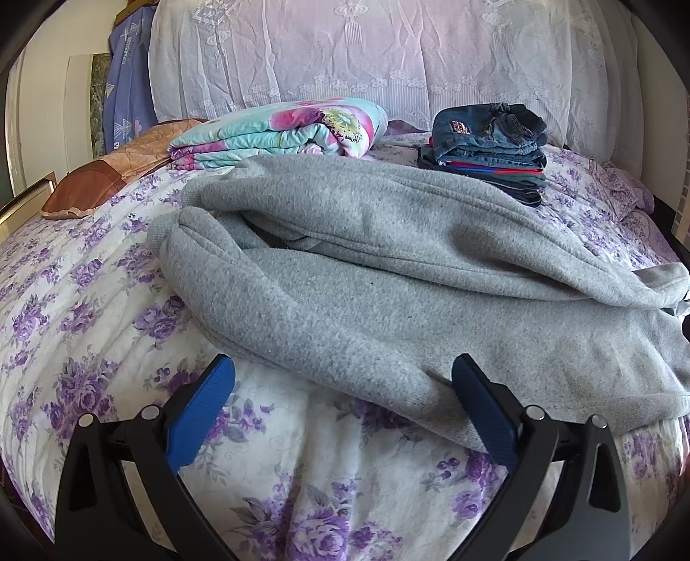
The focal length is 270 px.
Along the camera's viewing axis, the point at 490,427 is 0.069 meters out.
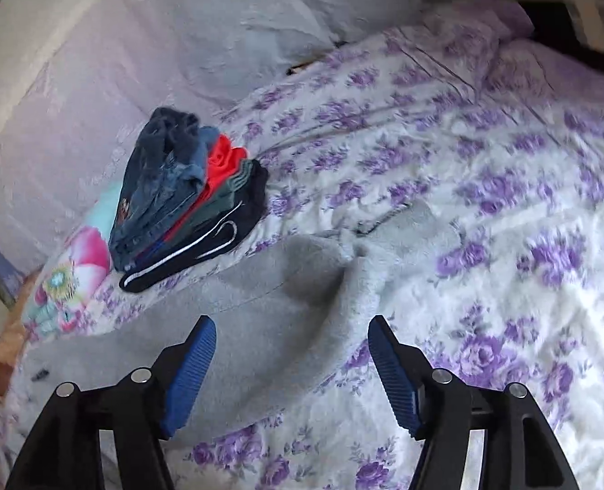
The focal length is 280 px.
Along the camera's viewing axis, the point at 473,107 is 0.311 meters out.
